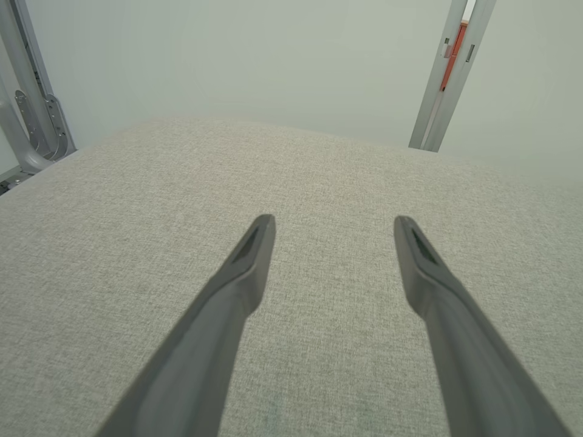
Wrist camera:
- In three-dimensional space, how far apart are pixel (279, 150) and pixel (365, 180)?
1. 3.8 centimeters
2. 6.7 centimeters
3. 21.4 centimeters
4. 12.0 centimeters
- 4. 12.0 centimeters
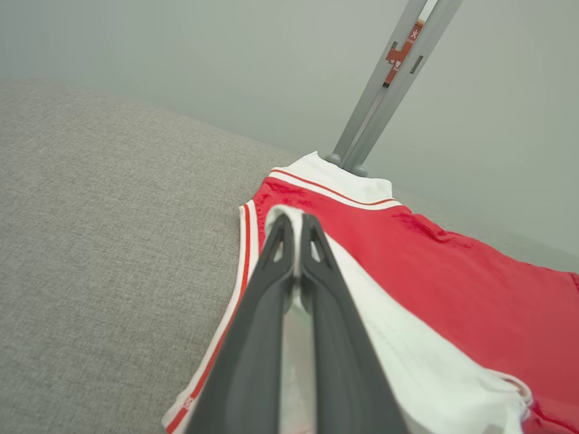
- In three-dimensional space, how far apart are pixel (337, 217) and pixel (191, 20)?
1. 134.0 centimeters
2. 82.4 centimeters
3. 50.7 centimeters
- 3. 50.7 centimeters
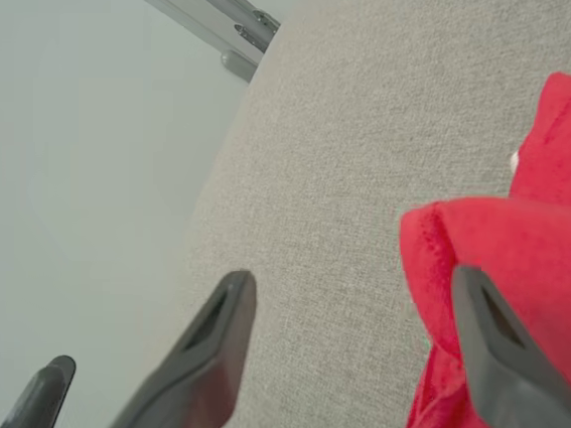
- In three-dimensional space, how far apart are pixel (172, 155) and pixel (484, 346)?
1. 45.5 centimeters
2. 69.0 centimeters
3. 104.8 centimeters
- 3. 104.8 centimeters
